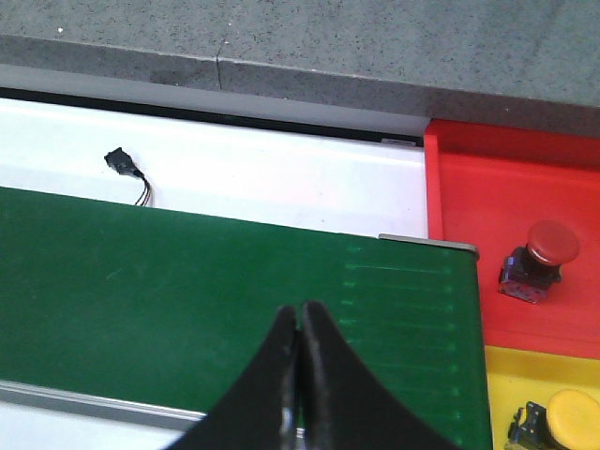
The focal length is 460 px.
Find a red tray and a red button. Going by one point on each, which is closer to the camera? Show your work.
Red tray: at (497, 180), depth ≈ 48.7 cm
Red button: at (553, 244), depth ≈ 35.4 cm
Comparison: 35.4 < 48.7
Closer to the camera: red button
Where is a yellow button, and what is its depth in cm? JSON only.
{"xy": [572, 412], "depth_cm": 28.4}
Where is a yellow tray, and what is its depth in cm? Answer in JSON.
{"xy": [521, 377], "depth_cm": 36.6}
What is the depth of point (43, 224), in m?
0.364
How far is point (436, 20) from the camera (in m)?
0.497
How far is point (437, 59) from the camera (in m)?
0.457
